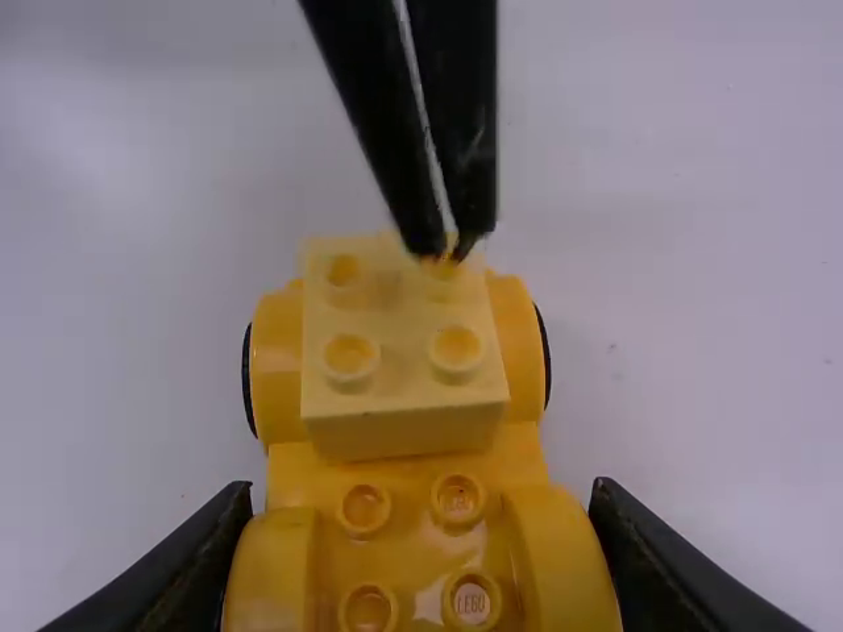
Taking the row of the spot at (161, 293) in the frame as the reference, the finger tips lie below it.
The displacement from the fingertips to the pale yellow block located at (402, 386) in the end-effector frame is 0.2 inches to the left, 1.1 inches up and 0.0 inches back.
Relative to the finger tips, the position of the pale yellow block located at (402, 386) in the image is higher.
